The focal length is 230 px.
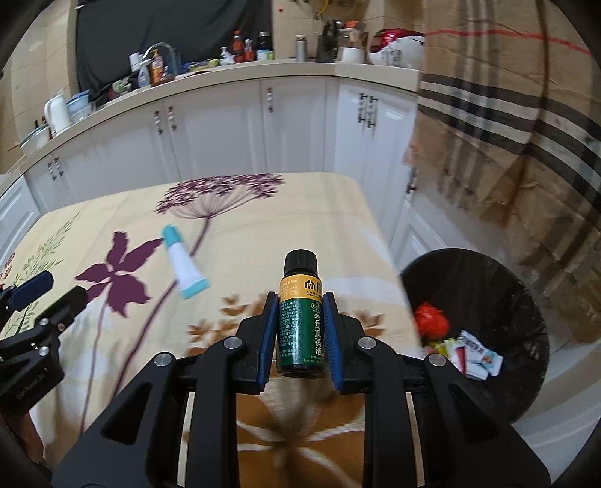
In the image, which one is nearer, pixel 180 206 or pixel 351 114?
pixel 180 206

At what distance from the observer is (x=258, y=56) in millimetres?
1127

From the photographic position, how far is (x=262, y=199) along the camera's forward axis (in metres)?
0.259

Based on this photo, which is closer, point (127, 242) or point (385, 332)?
point (385, 332)

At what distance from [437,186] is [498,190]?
17.1 centimetres

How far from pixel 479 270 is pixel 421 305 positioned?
0.113 metres

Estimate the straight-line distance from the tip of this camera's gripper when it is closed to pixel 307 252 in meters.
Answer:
0.031

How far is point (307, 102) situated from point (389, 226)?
0.655 m

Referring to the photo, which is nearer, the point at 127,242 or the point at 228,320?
the point at 228,320

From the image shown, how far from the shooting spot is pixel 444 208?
0.484 meters

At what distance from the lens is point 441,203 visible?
0.490m

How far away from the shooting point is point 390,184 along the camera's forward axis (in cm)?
70.0

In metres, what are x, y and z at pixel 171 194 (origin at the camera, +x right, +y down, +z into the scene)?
(-0.182, -0.067, 0.283)

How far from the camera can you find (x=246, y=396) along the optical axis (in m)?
0.113

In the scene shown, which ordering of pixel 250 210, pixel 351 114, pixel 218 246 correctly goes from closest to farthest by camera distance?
pixel 218 246
pixel 250 210
pixel 351 114

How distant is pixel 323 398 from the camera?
112mm

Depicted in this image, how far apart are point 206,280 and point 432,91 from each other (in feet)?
1.732

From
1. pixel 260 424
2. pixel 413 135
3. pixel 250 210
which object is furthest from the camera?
pixel 413 135

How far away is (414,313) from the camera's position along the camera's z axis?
31.1 centimetres

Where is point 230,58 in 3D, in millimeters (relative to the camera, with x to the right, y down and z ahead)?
(-452, -1164, 1076)

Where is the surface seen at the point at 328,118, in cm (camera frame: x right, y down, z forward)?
(12.4, -58.4, 97.7)

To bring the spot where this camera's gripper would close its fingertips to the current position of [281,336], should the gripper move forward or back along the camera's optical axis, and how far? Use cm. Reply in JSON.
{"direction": "back", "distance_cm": 3.1}

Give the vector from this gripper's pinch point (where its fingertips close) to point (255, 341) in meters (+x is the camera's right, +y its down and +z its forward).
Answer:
(-0.018, 0.000, -0.050)

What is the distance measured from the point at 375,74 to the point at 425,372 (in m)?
0.778

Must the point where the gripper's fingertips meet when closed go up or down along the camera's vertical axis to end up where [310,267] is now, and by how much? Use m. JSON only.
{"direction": "up", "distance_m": 0.023}

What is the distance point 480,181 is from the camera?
299 mm

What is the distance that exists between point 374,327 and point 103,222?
365 millimetres
